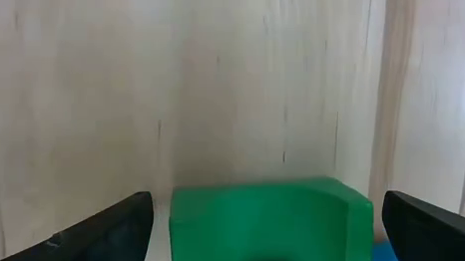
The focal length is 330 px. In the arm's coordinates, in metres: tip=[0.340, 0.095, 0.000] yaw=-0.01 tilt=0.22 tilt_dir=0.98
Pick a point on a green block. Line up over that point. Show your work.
Green block: at (296, 223)
Where the gripper would land: (276, 206)
Gap right in the image ≈ 0.007 m
Gap up in the image ≈ -0.005 m
Image right, in the arm's axes = (cos(yaw), sin(yaw)) = (cos(-0.01), sin(-0.01)) = (1.000, -0.010)
Image up, in the arm's axes = (-sin(yaw), cos(yaw)) = (0.010, 1.000)
Move = gap right × image right + gap up × image up = 0.007 × (1.000, -0.010) + (-0.005) × (0.010, 1.000) = (0.007, -0.005) m
Goal = tip + move = (0.340, 0.095) + (0.007, -0.005) = (0.347, 0.090) m
Length of the move = √(0.007² + (-0.005)²) = 0.009 m
Lined up before the move (within 0.02 m)? 0.009 < 0.02, so yes
